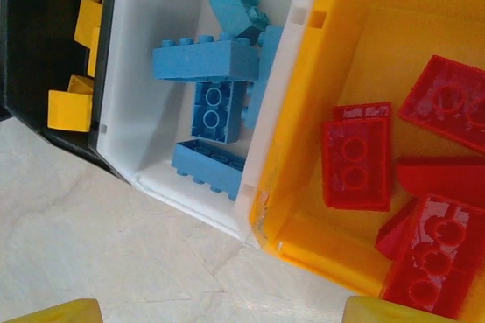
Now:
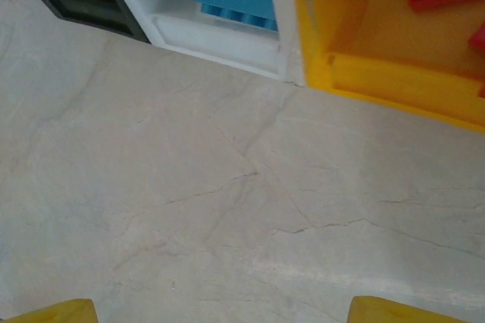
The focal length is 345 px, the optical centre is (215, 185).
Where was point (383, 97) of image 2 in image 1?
[318, 272]
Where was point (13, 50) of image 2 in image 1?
out of view
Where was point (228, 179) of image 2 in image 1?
[199, 291]
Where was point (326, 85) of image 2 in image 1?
[276, 255]
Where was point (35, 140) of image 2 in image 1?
[17, 226]
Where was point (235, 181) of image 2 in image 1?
[206, 294]
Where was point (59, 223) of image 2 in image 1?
[40, 303]
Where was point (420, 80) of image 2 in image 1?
[342, 271]
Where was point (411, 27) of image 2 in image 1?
[339, 209]
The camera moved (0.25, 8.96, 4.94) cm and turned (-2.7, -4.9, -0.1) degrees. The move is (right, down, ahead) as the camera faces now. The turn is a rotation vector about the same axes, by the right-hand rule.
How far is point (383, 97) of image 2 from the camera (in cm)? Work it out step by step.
Same point in image 1: (318, 272)
Lens distortion: small
With the camera's turn undone = (318, 272) rotated by (2.7, 4.9, 0.1) degrees = (350, 257)
Shift in y = 257 - 97 = 160 px
Pixels from centre = 257 - 185 = 72 px
Depth = (focal length * move down - pixels from centre * move ahead) / shift = (345 * 8.96 - 72 * 4.94) / 160 = (3091.2 - 355.68) / 160 = 2735.52 / 160 = 17.1 cm
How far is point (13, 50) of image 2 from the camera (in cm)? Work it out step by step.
Same point in image 1: out of view, so can't triangulate
Estimated depth ~ 41.6 cm
